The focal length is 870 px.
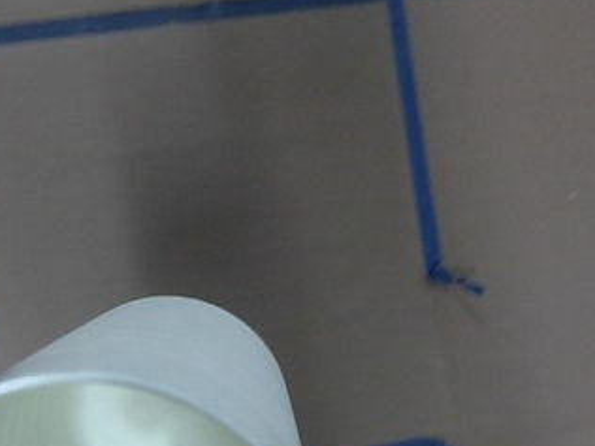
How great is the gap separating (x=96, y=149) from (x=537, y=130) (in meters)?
0.23

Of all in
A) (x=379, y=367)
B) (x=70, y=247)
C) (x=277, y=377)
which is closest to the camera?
(x=277, y=377)

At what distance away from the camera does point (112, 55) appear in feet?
1.43

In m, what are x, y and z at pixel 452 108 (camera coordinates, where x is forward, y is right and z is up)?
(0.472, 0.083, 0.061)

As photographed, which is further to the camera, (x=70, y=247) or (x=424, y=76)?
(x=424, y=76)

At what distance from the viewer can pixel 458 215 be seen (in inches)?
18.43

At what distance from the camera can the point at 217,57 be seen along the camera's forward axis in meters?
0.45

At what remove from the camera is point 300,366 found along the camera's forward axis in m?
0.44

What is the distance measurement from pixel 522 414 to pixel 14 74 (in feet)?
1.03

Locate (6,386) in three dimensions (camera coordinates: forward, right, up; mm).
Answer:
(146, -50, -28)

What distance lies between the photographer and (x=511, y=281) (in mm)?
472

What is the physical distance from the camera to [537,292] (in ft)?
1.56

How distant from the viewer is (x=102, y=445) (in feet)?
0.74

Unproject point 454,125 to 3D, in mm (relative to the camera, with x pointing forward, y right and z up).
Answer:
(472, 84, 52)

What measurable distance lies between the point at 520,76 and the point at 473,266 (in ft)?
0.35

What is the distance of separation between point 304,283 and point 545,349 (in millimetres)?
136

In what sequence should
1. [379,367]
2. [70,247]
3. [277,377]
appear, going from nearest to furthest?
[277,377]
[70,247]
[379,367]

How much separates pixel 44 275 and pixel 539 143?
0.27 meters

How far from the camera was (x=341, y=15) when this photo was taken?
1.515 ft

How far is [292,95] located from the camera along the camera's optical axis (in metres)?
0.45

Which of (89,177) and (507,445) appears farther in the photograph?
(507,445)

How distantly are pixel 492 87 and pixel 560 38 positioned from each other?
0.162 ft

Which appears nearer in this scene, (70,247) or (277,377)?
(277,377)
